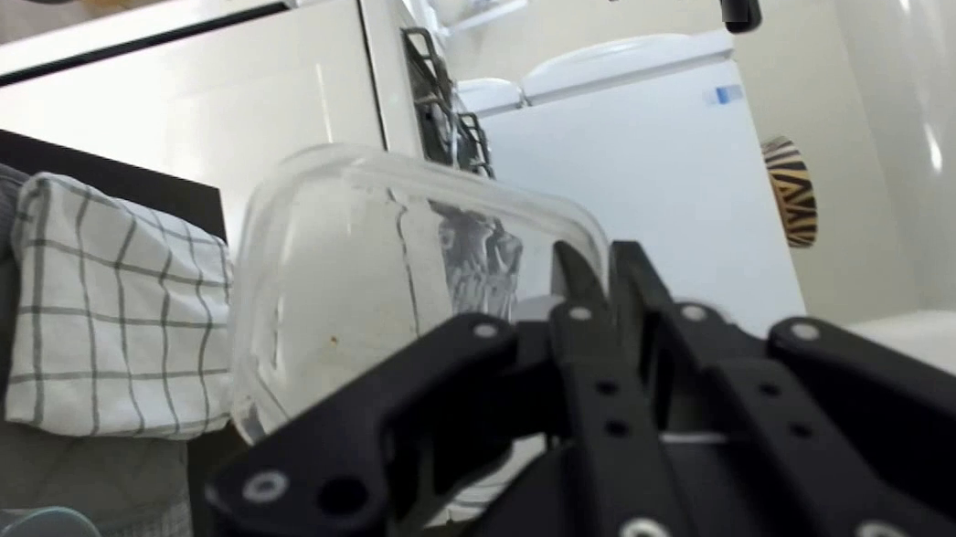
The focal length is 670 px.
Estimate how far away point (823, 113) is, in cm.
230.1
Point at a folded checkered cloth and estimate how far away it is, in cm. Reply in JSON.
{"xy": [120, 318], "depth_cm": 41.4}
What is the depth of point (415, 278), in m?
0.20
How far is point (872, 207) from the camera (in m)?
2.24
